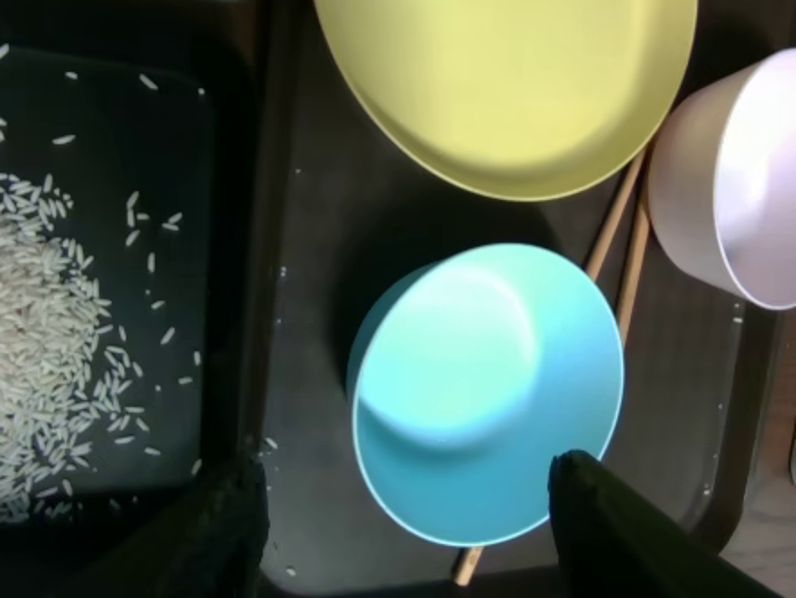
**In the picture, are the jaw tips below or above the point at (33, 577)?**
Above

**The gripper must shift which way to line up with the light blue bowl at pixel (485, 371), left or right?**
Right

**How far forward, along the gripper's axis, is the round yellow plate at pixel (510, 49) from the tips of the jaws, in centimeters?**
~20.5 centimeters

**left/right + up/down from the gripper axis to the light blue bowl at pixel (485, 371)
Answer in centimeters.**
Right: 3.7 centimeters and down: 8.5 centimeters

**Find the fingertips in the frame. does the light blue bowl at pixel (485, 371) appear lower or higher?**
Higher

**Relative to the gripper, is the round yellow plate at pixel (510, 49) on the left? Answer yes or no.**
No

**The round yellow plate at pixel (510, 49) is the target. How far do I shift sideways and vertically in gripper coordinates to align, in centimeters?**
Right: 4.7 centimeters and up: 4.8 centimeters

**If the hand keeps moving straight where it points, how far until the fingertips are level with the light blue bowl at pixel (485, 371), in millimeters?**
~150 millimeters

